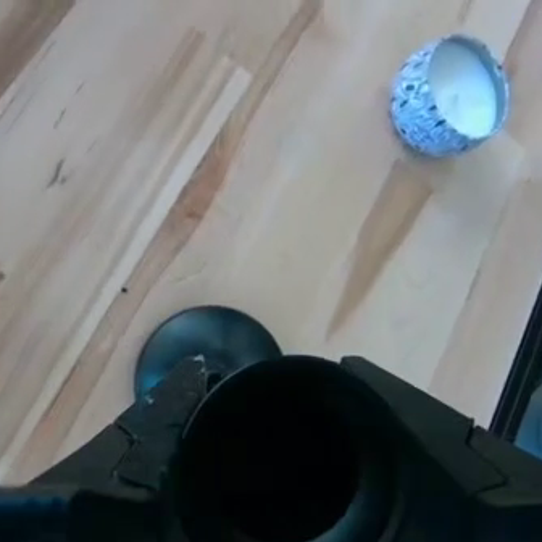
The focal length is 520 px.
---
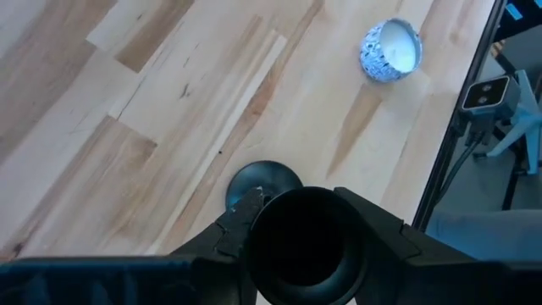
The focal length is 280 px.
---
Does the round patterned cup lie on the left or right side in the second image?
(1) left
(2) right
2

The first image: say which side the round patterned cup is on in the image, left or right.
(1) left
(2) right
2

